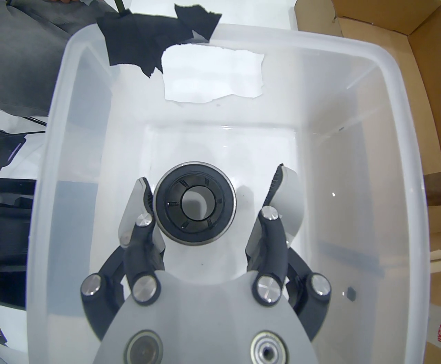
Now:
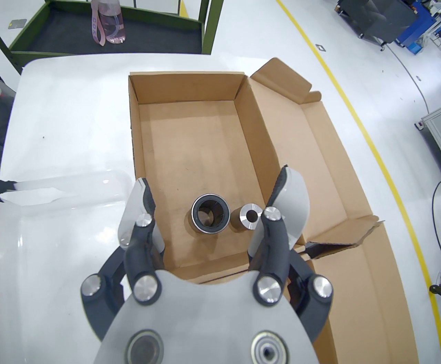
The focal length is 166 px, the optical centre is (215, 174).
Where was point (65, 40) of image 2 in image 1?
out of view
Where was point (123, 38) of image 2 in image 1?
out of view
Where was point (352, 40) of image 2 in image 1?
out of view
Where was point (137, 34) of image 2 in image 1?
out of view
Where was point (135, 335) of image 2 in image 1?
on the gripper
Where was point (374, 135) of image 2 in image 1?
out of view
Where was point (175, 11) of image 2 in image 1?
out of view
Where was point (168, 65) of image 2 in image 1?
out of view
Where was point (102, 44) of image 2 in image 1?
out of view
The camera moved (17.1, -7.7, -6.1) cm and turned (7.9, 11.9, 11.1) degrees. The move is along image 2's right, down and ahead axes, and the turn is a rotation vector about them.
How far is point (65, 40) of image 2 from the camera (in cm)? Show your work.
In image 1: out of view, so can't triangulate
Estimated depth ≈ 55.6 cm
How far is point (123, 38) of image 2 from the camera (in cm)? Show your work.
In image 1: out of view, so can't triangulate
Estimated depth ≈ 60.5 cm
